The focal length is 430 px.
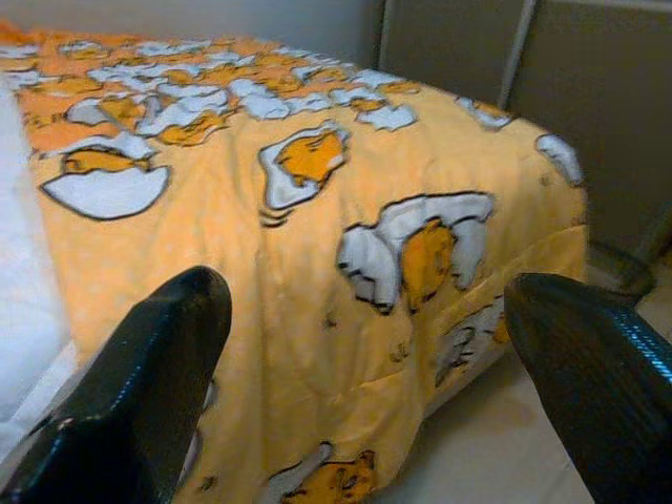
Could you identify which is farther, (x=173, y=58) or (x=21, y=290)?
(x=173, y=58)

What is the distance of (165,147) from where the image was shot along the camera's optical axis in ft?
2.103

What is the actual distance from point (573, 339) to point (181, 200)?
0.487 meters

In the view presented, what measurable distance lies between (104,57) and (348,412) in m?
1.102

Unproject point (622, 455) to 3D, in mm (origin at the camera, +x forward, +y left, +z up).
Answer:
(67, -45, -32)

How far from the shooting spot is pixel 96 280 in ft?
1.280

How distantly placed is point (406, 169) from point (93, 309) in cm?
43.6

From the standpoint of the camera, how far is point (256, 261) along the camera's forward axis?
443mm

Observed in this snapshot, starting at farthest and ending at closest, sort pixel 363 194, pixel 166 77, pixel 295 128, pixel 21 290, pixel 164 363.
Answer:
pixel 166 77, pixel 295 128, pixel 363 194, pixel 21 290, pixel 164 363

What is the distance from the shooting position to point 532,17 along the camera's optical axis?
4.515 ft

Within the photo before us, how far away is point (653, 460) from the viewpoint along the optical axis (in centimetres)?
6.3

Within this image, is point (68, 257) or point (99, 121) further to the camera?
point (99, 121)

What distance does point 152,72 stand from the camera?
3.348 feet

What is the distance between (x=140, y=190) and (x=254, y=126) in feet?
0.841

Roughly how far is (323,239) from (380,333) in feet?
0.484

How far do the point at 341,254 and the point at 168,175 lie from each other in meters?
0.249

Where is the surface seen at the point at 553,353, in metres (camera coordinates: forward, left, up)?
(0.082, -0.042, -0.020)

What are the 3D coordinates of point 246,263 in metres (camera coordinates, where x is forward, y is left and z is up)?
(0.437, 0.090, -0.015)

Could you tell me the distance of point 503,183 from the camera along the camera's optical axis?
0.665m

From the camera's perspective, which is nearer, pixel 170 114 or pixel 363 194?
pixel 363 194

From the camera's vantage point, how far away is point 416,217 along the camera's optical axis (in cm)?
58.3

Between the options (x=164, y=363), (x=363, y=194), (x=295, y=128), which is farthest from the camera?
(x=295, y=128)

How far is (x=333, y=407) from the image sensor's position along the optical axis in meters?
0.525
